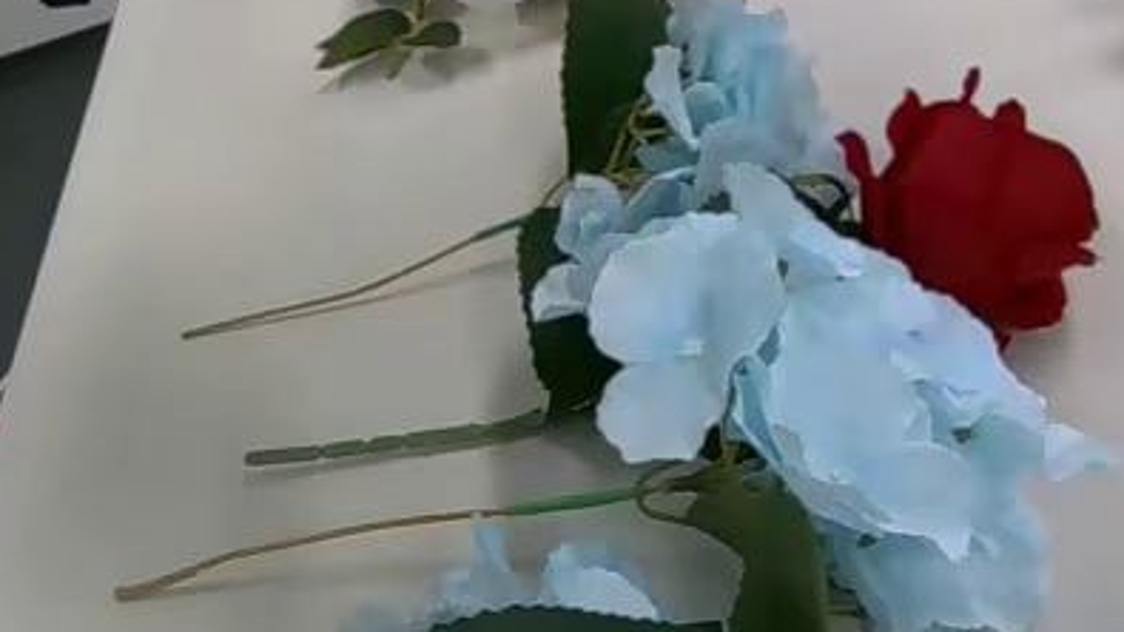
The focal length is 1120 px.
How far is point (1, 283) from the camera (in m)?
2.106
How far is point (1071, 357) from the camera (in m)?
0.363
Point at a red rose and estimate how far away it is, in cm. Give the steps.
Location: (997, 217)
Endpoints: (889, 127), (1064, 269)
Apparent span = sqrt((1064 - 889)^2 + (269 - 127)^2) = 225 px
Physical span ≈ 7.4 cm
Distance = focal length * physical span / apparent span = 1120 * 7.4 / 225 = 36.8 cm
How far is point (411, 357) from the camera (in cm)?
45.5
